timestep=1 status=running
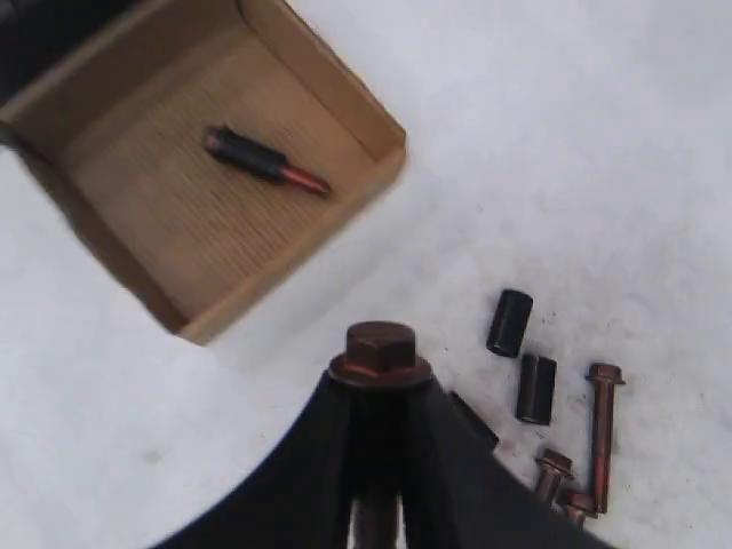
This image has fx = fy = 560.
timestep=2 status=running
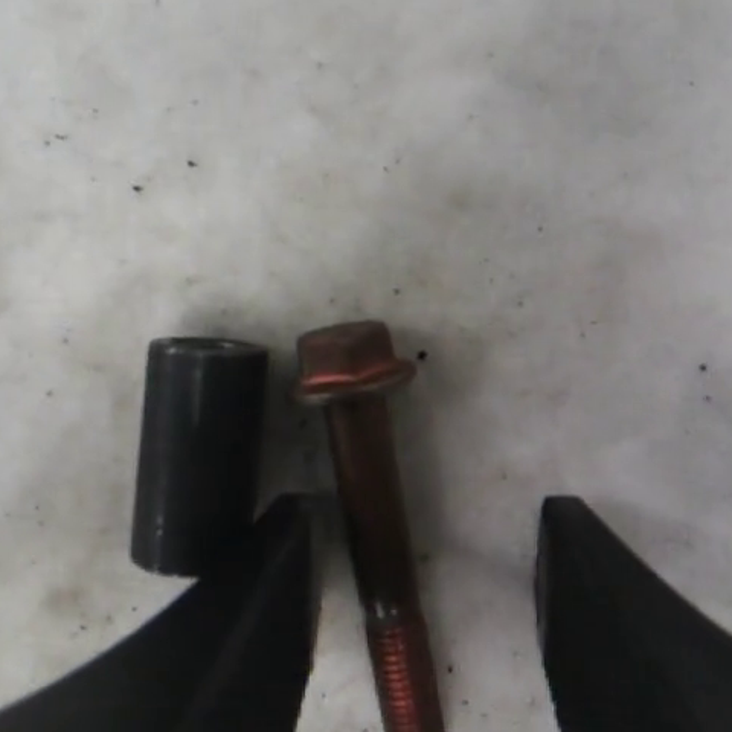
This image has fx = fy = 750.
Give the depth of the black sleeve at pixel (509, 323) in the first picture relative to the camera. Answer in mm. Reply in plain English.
About 302 mm from the camera.
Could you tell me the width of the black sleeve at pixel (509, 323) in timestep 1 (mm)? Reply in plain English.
Looks like 18 mm.
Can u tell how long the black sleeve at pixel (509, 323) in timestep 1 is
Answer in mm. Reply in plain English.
That's around 36 mm.
